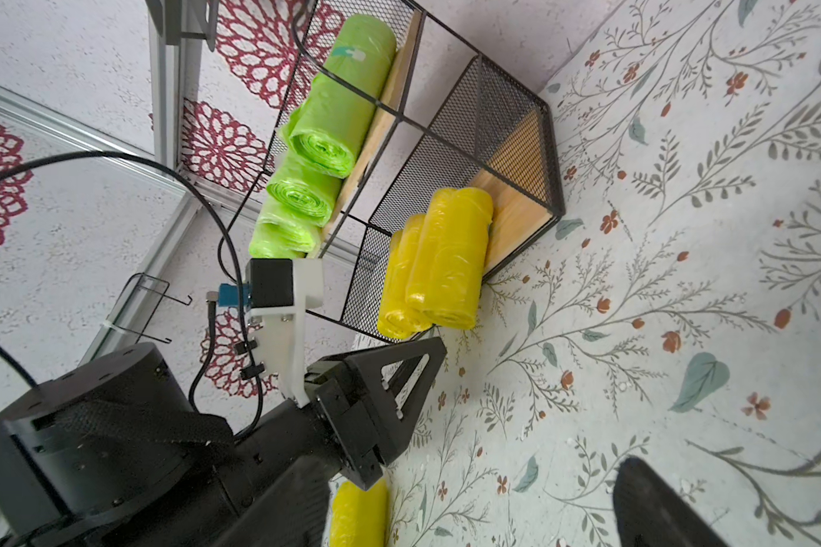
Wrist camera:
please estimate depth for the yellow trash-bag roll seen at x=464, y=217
About 39.5 centimetres.
